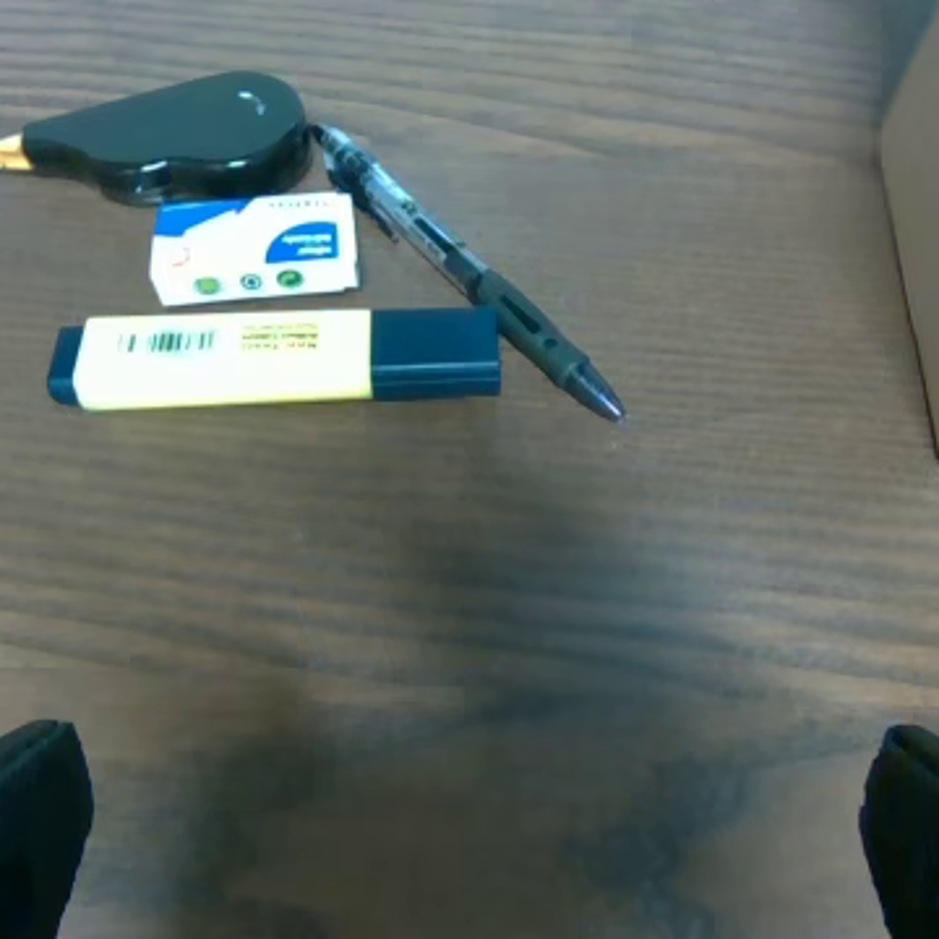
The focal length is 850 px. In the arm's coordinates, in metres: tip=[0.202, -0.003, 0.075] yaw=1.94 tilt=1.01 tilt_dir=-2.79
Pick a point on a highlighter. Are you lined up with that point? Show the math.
Highlighter: at (199, 361)
Where the gripper would land if lowered straight down: (451, 869)
Gap right in the picture ≈ -0.066 m
Gap up in the picture ≈ 0.116 m
Picture right, in the arm's axes = (cos(yaw), sin(yaw)) = (cos(1.94), sin(1.94)) = (-0.361, 0.933)
Picture up, in the arm's axes = (-sin(yaw), cos(yaw)) = (-0.933, -0.361)
Move = gap right × picture right + gap up × picture up = -0.066 × (-0.361, 0.933) + 0.116 × (-0.933, -0.361) = (-0.084, -0.103) m
New position = tip + move = (0.202, -0.003) + (-0.084, -0.103) = (0.118, -0.106) m
Length of the move = √((-0.084)² + (-0.103)²) = 0.133 m
Lined up (within 0.02 m)? 0.133 ≥ 0.02, so no
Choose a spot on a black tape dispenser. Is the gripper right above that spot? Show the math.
Black tape dispenser: at (199, 139)
Where the gripper would land if lowered straight down: (451, 869)
Gap right in the picture ≈ -0.079 m
Gap up in the picture ≈ 0.197 m
Picture right, in the arm's axes = (cos(yaw), sin(yaw)) = (cos(1.94), sin(1.94)) = (-0.361, 0.933)
Picture up, in the arm's axes = (-sin(yaw), cos(yaw)) = (-0.933, -0.361)
Move = gap right × picture right + gap up × picture up = -0.079 × (-0.361, 0.933) + 0.197 × (-0.933, -0.361) = (-0.155, -0.145) m
New position = tip + move = (0.202, -0.003) + (-0.155, -0.145) = (0.047, -0.148) m
Length of the move = √((-0.155)² + (-0.145)²) = 0.212 m
Lined up (within 0.02 m)? 0.212 ≥ 0.02, so no
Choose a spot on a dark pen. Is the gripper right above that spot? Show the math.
Dark pen: at (363, 178)
Where the gripper would land if lowered straight down: (451, 869)
Gap right in the picture ≈ -0.030 m
Gap up in the picture ≈ 0.191 m
Picture right, in the arm's axes = (cos(yaw), sin(yaw)) = (cos(1.94), sin(1.94)) = (-0.361, 0.933)
Picture up, in the arm's axes = (-sin(yaw), cos(yaw)) = (-0.933, -0.361)
Move = gap right × picture right + gap up × picture up = -0.030 × (-0.361, 0.933) + 0.191 × (-0.933, -0.361) = (-0.167, -0.097) m
New position = tip + move = (0.202, -0.003) + (-0.167, -0.097) = (0.035, -0.100) m
Length of the move = √((-0.167)² + (-0.097)²) = 0.193 m
Lined up (within 0.02 m)? 0.193 ≥ 0.02, so no
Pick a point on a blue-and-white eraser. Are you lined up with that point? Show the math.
Blue-and-white eraser: at (241, 249)
Where the gripper would land if lowered straight down: (451, 869)
Gap right in the picture ≈ -0.061 m
Gap up in the picture ≈ 0.153 m
Picture right, in the arm's axes = (cos(yaw), sin(yaw)) = (cos(1.94), sin(1.94)) = (-0.361, 0.933)
Picture up, in the arm's axes = (-sin(yaw), cos(yaw)) = (-0.933, -0.361)
Move = gap right × picture right + gap up × picture up = -0.061 × (-0.361, 0.933) + 0.153 × (-0.933, -0.361) = (-0.121, -0.112) m
New position = tip + move = (0.202, -0.003) + (-0.121, -0.112) = (0.081, -0.115) m
Length of the move = √((-0.121)² + (-0.112)²) = 0.165 m
Lined up (within 0.02 m)? 0.165 ≥ 0.02, so no
